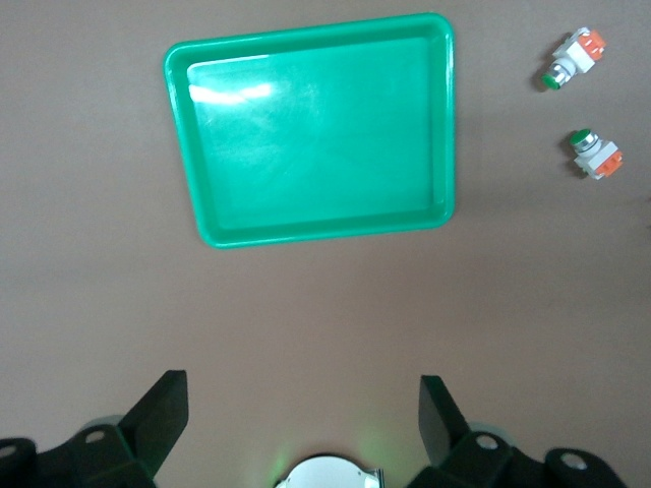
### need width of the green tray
Roughly 0.335 m.

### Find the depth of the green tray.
Close to 0.504 m.

